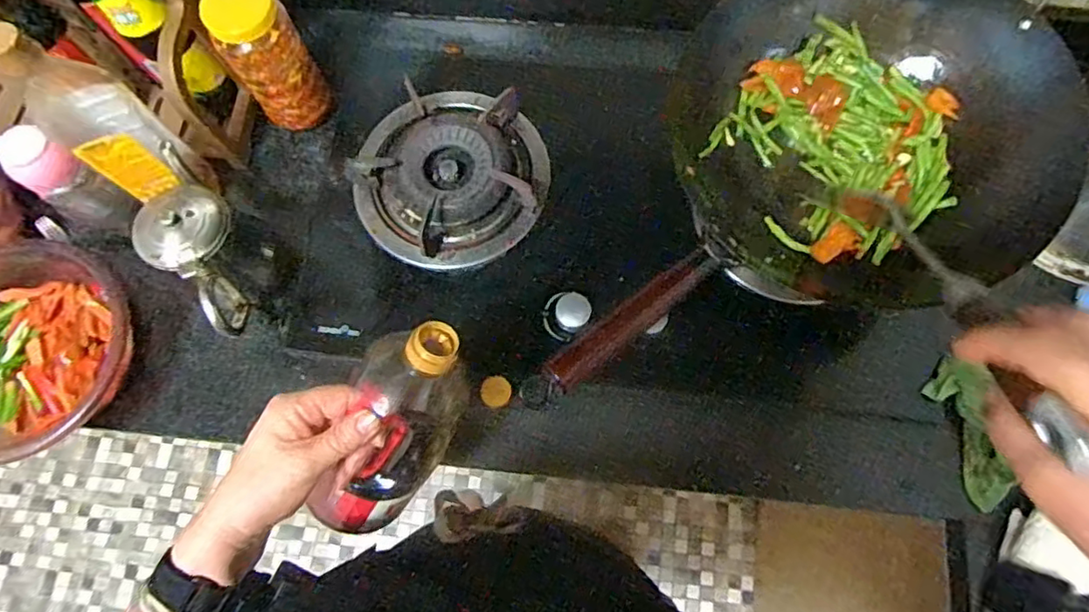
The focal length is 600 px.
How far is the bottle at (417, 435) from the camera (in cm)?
46.7
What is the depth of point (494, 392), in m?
0.633
